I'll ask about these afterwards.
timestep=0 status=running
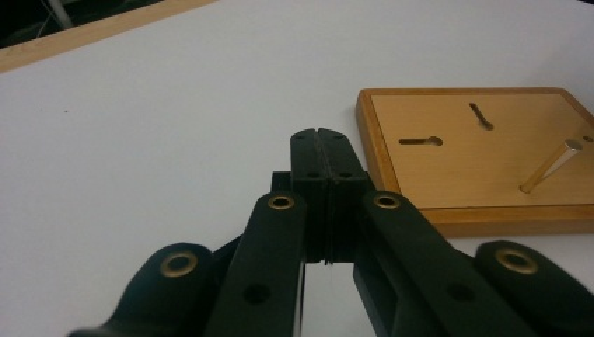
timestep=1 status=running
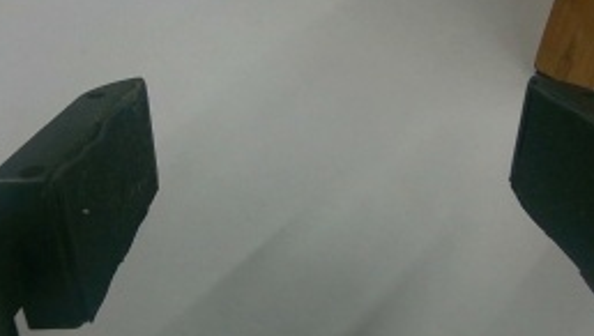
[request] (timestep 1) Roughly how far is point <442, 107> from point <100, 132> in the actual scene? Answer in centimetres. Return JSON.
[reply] {"estimate_cm": 11.3}
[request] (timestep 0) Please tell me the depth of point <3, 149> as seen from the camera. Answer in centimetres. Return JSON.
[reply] {"estimate_cm": 22.1}
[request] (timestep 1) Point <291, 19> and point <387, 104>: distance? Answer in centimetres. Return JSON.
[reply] {"estimate_cm": 4.9}
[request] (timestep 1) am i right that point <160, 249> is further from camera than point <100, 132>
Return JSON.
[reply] {"estimate": true}
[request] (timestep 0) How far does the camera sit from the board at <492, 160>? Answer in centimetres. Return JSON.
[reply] {"estimate_cm": 19.8}
